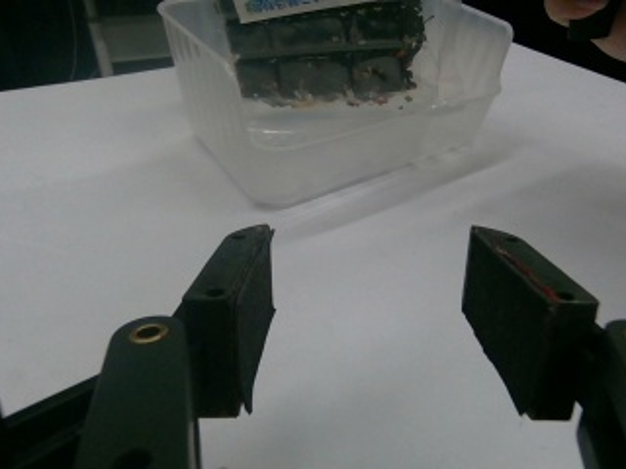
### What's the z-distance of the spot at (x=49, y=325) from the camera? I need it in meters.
0.203 m.

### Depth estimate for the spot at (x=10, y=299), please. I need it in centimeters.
21.3 cm.

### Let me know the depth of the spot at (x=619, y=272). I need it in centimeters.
25.4 cm.

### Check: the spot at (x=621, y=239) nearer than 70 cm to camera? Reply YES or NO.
YES.

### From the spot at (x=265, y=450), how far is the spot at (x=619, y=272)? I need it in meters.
0.234 m.

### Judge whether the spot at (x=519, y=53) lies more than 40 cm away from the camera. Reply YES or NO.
YES.

